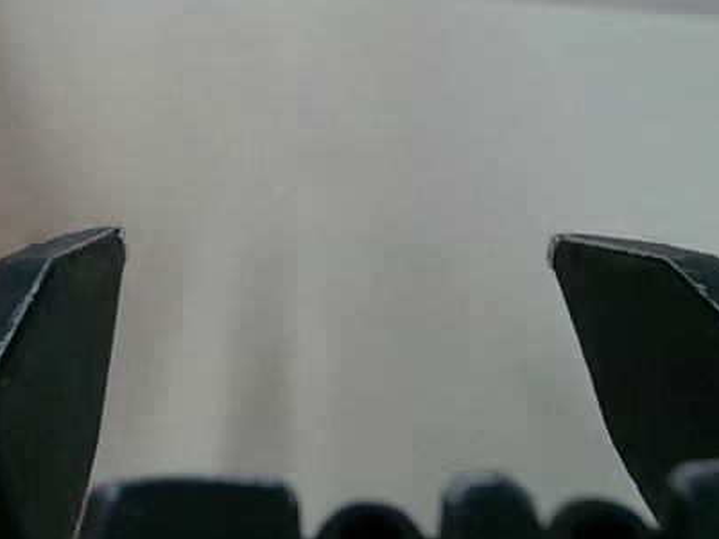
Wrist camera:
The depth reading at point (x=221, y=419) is 16 centimeters.
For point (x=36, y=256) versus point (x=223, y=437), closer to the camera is point (x=36, y=256).
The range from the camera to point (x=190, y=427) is 16 centimeters.
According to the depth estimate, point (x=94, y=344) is 9 centimeters from the camera.
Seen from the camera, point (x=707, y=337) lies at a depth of 7 centimeters.
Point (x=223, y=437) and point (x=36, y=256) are 10 centimeters apart.
